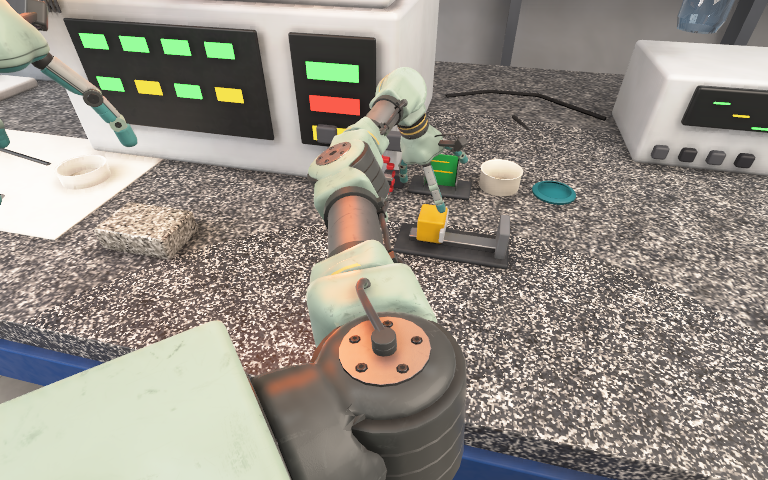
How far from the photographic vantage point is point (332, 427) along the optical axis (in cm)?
22.7

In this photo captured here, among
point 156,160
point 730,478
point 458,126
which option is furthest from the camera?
point 458,126

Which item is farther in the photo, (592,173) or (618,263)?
(592,173)

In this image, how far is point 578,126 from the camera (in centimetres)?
155.5

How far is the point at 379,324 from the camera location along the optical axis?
0.877 feet

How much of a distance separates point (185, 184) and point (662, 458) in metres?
1.242

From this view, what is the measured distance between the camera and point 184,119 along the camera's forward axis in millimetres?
1205

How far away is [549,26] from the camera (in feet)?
8.840

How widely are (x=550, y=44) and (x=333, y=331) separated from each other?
299.1cm

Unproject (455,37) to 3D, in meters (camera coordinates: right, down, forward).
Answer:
(0.474, -1.343, 2.857)

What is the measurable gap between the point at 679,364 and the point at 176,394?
84.4cm

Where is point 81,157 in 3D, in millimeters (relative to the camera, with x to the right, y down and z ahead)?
(-886, -242, 1262)

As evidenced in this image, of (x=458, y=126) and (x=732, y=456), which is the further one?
(x=458, y=126)

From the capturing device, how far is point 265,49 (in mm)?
1046

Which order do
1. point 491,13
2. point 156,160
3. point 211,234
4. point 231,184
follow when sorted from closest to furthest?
point 211,234 < point 231,184 < point 156,160 < point 491,13

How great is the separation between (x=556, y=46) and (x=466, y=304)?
250.6cm

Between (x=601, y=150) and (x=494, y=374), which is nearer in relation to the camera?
(x=494, y=374)

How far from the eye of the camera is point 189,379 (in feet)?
0.709

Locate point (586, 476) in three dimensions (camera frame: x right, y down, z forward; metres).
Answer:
(0.319, 0.373, 0.679)

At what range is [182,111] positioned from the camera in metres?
1.191

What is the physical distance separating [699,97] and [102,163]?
1699 millimetres

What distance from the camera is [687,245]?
40.24 inches

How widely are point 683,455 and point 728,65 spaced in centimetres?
115.4
